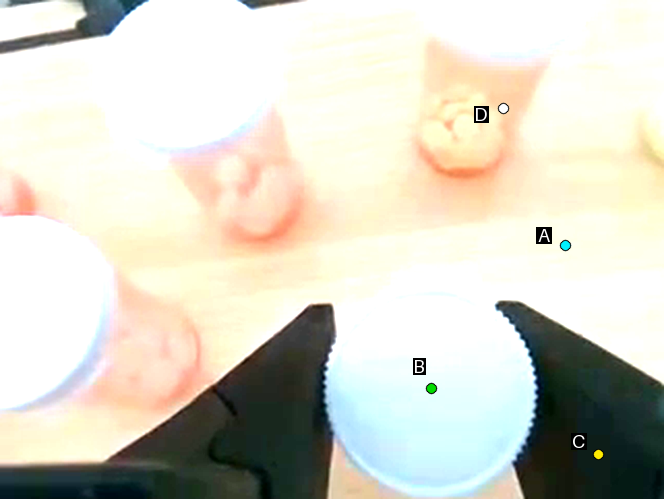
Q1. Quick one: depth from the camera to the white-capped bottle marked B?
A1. 8.6 cm.

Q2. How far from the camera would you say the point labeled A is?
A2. 15.3 cm.

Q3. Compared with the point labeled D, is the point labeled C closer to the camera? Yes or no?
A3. Yes.

